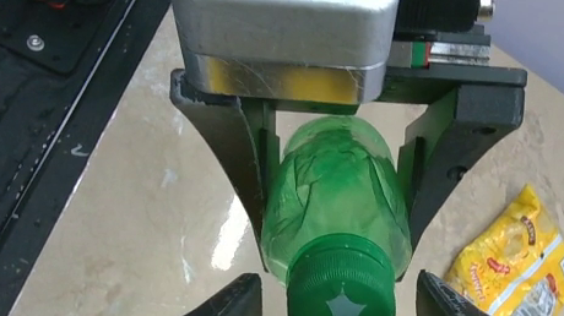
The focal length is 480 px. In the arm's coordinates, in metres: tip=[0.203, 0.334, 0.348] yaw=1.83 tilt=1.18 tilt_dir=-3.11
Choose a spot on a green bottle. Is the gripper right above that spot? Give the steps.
Green bottle: at (336, 241)
Where the gripper would land: (337, 283)
Gap right in the picture ~ -0.007 m
Gap up in the picture ~ 0.010 m
Picture right, in the arm's axes = (cos(yaw), sin(yaw)) = (cos(1.83), sin(1.83)) = (-0.256, 0.967)
Picture up, in the arm's axes = (-sin(yaw), cos(yaw)) = (-0.967, -0.256)
Move = gap right * picture right + gap up * picture up = -0.007 * (-0.256, 0.967) + 0.010 * (-0.967, -0.256) = (-0.008, -0.009) m
Target = tip + move = (0.203, 0.334) + (-0.008, -0.009) = (0.195, 0.325) m
Length of the move = sqrt((-0.008)**2 + (-0.009)**2) = 0.012 m
Lined up (within 0.02 m)? 0.012 < 0.02, so yes
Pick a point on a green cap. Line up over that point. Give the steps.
Green cap: at (341, 273)
Where the gripper would land: (337, 283)
Gap right in the picture ~ -0.010 m
Gap up in the picture ~ 0.000 m
Picture right, in the arm's axes = (cos(yaw), sin(yaw)) = (cos(1.83), sin(1.83)) = (-0.256, 0.967)
Picture up, in the arm's axes = (-sin(yaw), cos(yaw)) = (-0.967, -0.256)
Move = gap right * picture right + gap up * picture up = -0.010 * (-0.256, 0.967) + 0.000 * (-0.967, -0.256) = (0.003, -0.010) m
Target = tip + move = (0.203, 0.334) + (0.003, -0.010) = (0.206, 0.324) m
Length of the move = sqrt(0.003**2 + (-0.010)**2) = 0.010 m
Lined up to begin with (within 0.02 m)? 0.010 < 0.02, so yes
